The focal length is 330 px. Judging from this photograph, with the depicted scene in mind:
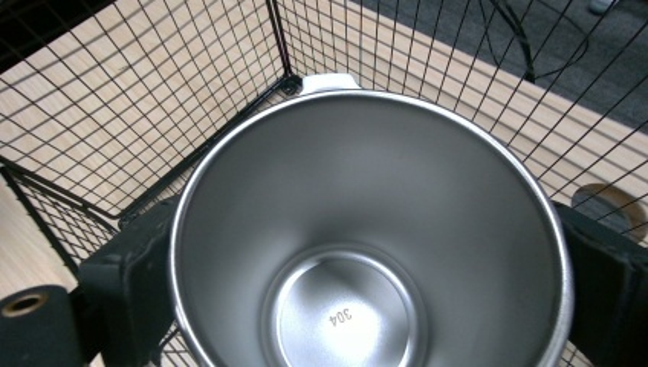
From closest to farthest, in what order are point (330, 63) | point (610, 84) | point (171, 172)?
point (171, 172), point (330, 63), point (610, 84)

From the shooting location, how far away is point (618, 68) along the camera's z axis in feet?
3.428

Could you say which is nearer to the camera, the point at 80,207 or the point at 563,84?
the point at 80,207

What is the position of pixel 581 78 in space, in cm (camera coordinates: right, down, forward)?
(81.1, -32.8, 103.6)

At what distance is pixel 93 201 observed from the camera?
0.281 metres

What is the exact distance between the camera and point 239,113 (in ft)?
1.007

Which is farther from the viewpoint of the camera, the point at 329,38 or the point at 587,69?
the point at 587,69

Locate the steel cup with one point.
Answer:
[367,236]

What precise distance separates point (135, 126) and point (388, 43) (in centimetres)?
26.2

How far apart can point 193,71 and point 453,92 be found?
258 mm

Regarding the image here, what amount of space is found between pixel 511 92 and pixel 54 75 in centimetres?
46.3

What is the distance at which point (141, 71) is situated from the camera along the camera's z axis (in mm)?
349

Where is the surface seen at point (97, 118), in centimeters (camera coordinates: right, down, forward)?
(-22.1, -6.3, 32.2)

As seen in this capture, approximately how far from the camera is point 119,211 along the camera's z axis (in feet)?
0.874

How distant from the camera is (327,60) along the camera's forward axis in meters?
0.334

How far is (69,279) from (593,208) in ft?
1.311

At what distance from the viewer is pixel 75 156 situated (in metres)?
0.304

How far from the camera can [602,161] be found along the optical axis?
26.0cm
